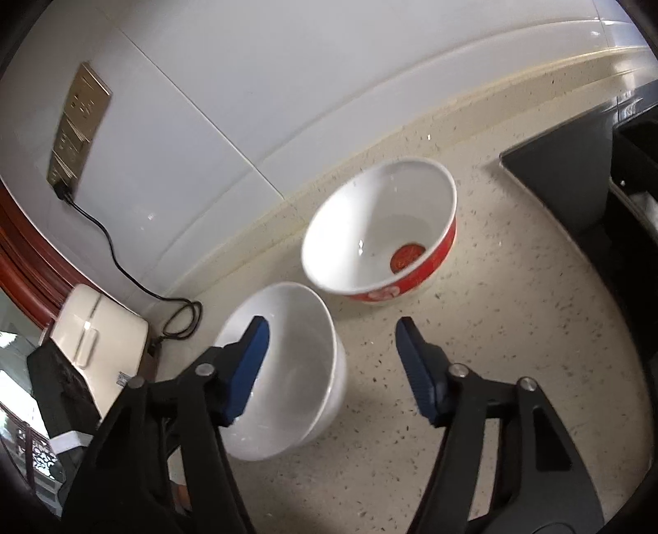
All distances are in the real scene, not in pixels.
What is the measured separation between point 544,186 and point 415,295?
0.135m

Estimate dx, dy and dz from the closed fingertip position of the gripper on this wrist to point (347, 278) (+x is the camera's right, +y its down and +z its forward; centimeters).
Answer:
(0.9, -2.3, 4.7)

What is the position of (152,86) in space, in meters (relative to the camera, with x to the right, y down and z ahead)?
(-0.200, -0.193, 0.175)

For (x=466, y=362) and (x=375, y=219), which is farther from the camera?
(x=375, y=219)

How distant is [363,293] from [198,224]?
0.955 feet

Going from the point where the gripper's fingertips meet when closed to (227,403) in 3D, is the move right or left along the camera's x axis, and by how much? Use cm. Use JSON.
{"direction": "left", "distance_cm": 3.4}

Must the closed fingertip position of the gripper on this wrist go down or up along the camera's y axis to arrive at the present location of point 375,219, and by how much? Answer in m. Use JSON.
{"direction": "up", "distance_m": 0.067}

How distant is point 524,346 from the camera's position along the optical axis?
0.102m

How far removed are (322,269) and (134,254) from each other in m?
0.399

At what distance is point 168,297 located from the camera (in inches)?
16.60

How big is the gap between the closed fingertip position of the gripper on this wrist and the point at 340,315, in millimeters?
67

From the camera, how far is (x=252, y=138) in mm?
241

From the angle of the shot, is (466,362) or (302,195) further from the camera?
(302,195)

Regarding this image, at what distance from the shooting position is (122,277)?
397mm

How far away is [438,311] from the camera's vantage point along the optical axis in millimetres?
149

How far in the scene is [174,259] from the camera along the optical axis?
1.199 ft

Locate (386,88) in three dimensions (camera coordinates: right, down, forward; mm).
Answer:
(54, -170, 205)

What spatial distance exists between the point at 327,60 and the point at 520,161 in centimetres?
19.9

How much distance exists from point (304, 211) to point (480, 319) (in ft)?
0.745

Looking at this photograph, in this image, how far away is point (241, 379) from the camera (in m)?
0.078

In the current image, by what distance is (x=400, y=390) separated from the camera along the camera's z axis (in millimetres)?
133

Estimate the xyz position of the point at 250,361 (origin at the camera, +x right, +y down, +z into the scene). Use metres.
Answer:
(-0.032, 0.040, 0.089)

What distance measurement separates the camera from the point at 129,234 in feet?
1.056

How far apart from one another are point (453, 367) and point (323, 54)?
0.259 meters

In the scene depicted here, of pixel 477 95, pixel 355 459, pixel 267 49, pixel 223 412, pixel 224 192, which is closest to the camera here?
pixel 223 412

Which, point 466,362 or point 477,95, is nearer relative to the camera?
point 466,362

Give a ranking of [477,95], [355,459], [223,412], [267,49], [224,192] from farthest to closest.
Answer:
[224,192] > [477,95] > [267,49] > [355,459] > [223,412]
